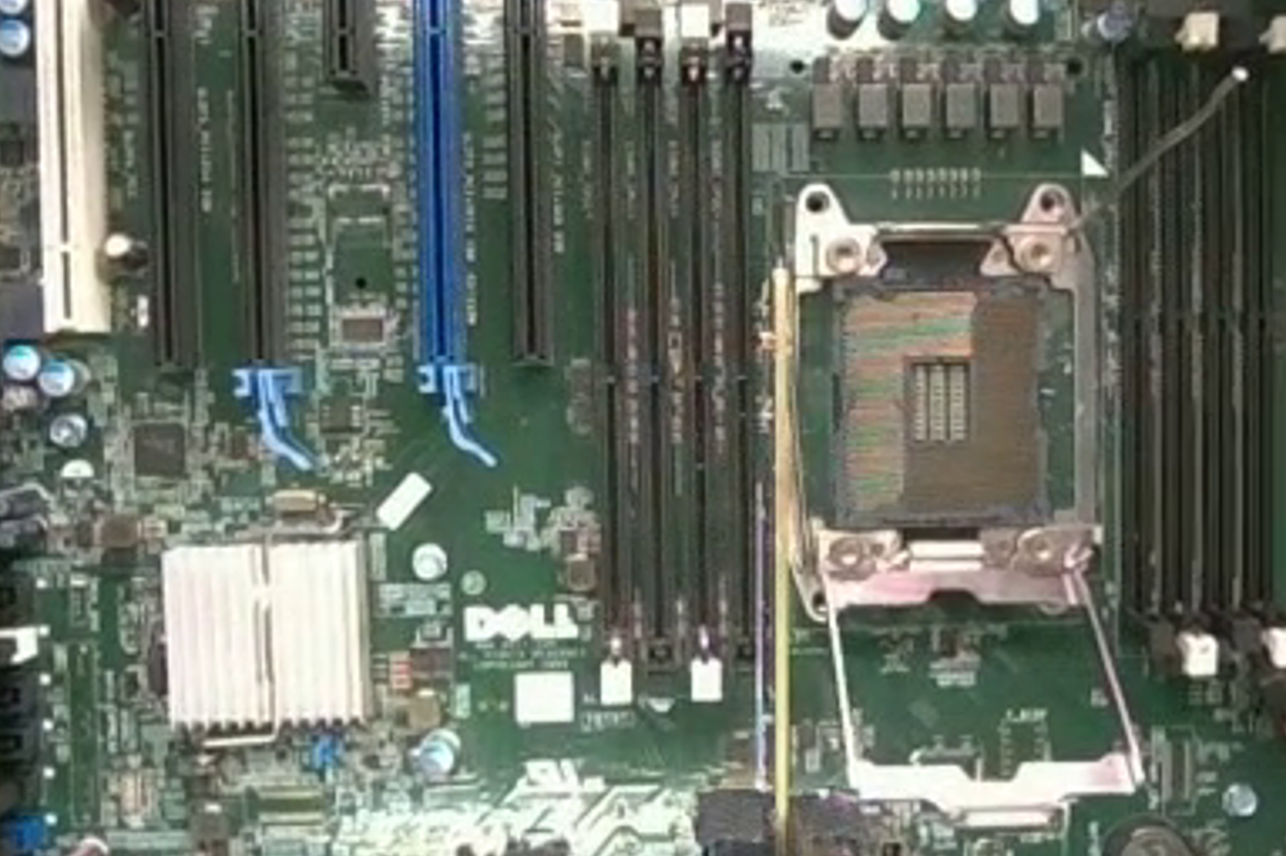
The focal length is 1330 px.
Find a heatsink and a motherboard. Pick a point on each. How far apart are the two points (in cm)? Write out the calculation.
Heatsink: at (263, 615), depth ≈ 30.2 cm
Motherboard: at (622, 364), depth ≈ 30.9 cm
Gap in the image plane ≈ 10.0 cm
Depth gap = 30.9 - 30.2 = 0.7 cm
Straight-line distance = √(gap in the image plane² + depth gap²) = √(10.0² + 0.7²) = 10.0 cm
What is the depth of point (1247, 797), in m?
0.32
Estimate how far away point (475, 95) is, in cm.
30.7
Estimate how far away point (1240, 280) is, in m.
0.32
